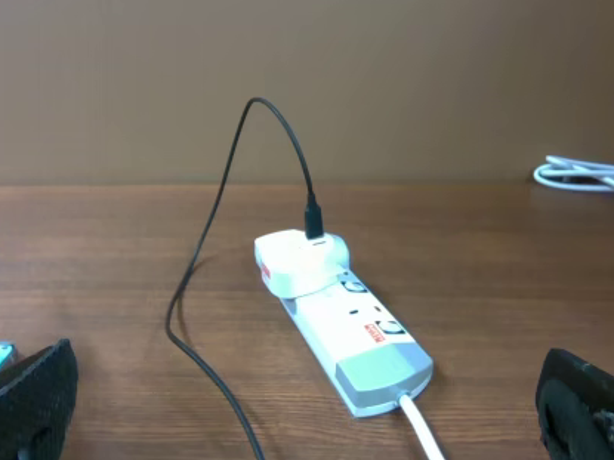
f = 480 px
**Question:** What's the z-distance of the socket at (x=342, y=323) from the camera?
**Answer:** 13.8 inches

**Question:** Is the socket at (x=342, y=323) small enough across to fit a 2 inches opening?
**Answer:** no

